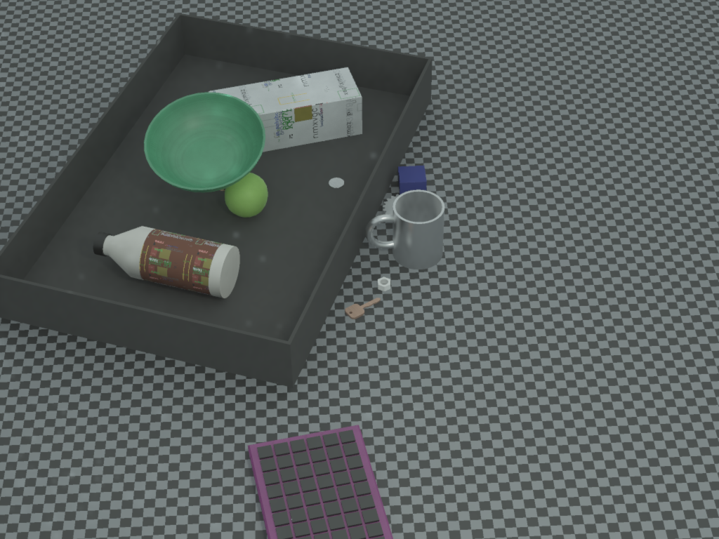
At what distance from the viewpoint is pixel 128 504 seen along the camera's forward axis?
155.3 cm

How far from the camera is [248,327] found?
1745mm

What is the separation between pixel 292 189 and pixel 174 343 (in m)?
0.342

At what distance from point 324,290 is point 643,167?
53.4 cm

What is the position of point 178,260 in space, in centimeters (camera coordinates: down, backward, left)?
(-1.1, -174.9, 22.6)

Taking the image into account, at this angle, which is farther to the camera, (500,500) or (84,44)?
(84,44)

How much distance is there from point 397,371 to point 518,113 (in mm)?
544

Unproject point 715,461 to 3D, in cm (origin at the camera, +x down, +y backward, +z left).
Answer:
(21.7, -158.8, -40.3)

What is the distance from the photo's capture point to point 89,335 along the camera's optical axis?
5.686 ft

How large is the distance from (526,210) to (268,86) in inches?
16.15

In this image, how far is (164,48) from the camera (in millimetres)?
2095

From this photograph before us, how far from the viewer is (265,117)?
1.956 metres

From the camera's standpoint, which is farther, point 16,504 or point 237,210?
point 237,210

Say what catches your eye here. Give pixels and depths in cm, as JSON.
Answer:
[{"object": "mug", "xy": [413, 229], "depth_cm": 177.5}, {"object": "bowl", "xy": [204, 142], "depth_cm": 190.6}]

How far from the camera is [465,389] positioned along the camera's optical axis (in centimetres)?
167.0

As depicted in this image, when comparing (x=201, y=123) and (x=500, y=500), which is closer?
(x=500, y=500)

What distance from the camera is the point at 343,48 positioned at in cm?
206.9

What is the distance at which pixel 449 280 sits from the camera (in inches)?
71.12
